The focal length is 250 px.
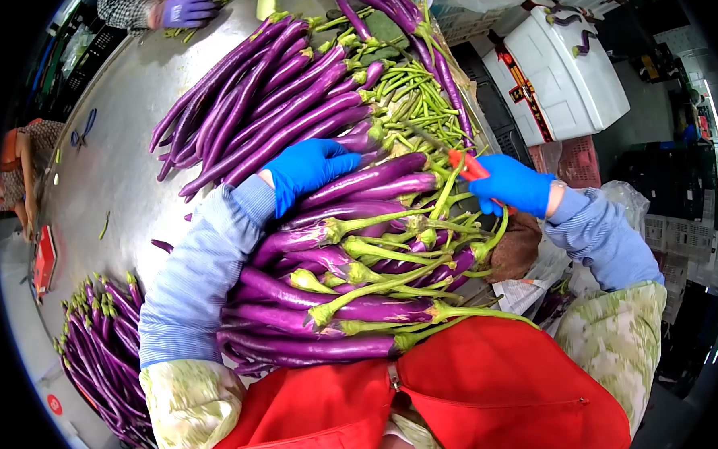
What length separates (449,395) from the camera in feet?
0.499

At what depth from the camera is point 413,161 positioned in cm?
30.8

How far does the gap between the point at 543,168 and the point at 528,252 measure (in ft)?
3.037

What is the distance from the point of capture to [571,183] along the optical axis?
1.348 m

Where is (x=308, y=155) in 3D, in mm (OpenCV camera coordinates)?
(-56, -75, 261)

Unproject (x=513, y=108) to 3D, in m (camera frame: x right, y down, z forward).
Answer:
(0.644, -0.487, 0.807)

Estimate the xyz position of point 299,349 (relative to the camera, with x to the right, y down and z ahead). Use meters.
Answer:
(-0.073, 0.150, 0.266)

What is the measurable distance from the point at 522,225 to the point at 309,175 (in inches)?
15.08

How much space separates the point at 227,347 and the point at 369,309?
0.320 m

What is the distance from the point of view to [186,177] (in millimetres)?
392

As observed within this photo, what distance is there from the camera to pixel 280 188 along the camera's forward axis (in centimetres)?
23.9

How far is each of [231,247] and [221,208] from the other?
0.038 metres

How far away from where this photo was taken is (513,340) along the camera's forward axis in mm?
214

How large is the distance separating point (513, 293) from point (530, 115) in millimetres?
771

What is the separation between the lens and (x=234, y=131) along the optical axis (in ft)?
1.155

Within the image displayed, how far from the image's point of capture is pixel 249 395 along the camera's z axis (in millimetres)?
200

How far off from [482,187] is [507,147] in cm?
65.9

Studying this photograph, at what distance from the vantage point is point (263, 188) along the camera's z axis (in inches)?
9.28
